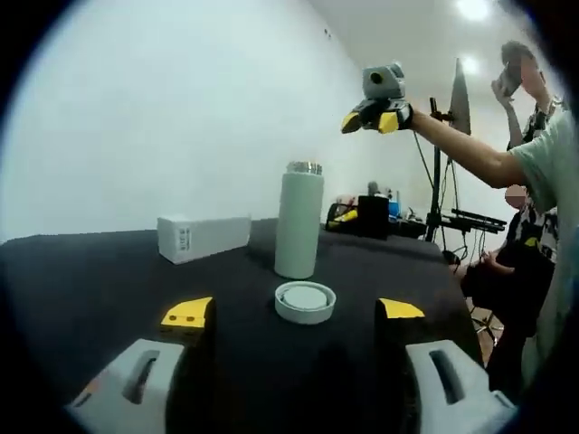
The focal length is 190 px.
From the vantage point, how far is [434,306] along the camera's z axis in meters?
0.175

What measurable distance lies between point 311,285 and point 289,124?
2.753ft

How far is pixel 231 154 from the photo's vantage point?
632 mm

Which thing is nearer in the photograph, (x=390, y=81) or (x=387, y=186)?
(x=390, y=81)

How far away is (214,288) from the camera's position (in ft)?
0.680

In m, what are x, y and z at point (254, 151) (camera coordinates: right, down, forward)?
(-0.153, -0.257, 0.717)

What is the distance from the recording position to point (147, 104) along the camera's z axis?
351mm

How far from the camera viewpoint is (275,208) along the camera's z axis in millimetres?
866

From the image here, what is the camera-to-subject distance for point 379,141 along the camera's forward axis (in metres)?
2.128

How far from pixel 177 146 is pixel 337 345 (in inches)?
23.59

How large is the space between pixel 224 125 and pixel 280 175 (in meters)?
0.354

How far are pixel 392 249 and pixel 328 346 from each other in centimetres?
41.4

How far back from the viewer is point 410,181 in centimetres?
196.9

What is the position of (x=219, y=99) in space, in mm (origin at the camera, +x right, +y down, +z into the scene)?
(-258, -410, 543)

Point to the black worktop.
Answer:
(90, 280)

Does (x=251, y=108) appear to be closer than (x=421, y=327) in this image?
No

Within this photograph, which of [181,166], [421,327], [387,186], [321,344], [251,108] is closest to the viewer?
[421,327]

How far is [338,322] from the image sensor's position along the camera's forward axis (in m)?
0.165
